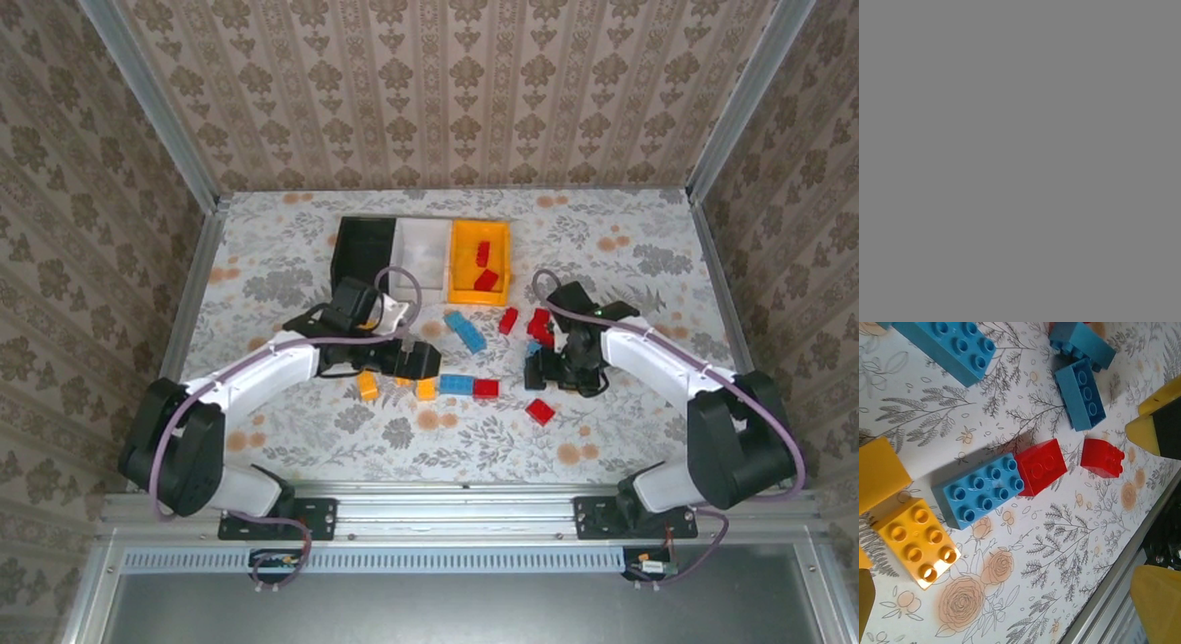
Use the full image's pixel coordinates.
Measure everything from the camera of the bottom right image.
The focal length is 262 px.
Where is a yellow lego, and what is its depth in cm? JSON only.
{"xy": [919, 539], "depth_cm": 15.6}
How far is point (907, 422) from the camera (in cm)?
17.2
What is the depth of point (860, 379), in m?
0.155
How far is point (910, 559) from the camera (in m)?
0.149
